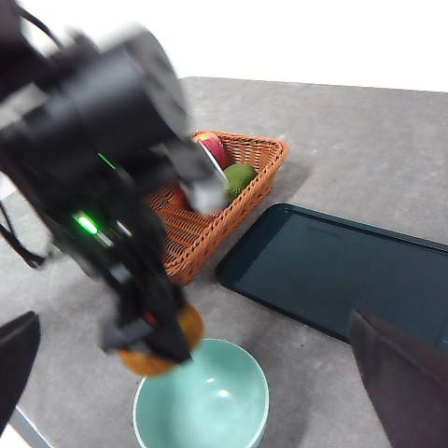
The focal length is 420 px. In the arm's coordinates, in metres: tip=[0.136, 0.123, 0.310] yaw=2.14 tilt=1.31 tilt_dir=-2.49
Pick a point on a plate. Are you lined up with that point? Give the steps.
Plate: at (351, 280)
Spot straight below the gripper: below the image
Offset right in the image ≈ 0.101 m
Offset up in the image ≈ 0.265 m
Image right, in the arm's axes = (cos(yaw), sin(yaw)) = (cos(2.14), sin(2.14)) = (-0.539, 0.842)
Image up, in the arm's axes = (-sin(yaw), cos(yaw)) = (-0.842, -0.539)
Move = offset right × image right + offset up × image up = 0.101 × (-0.539, 0.842) + 0.265 × (-0.842, -0.539) = (-0.278, -0.058) m
New position = tip + move = (0.136, 0.123) + (-0.278, -0.058) = (-0.142, 0.065) m
Distance to move = √((-0.278)² + (-0.058)²) = 0.284 m
Lined up (within 0.02 m)? 0.284 ≥ 0.02, so no
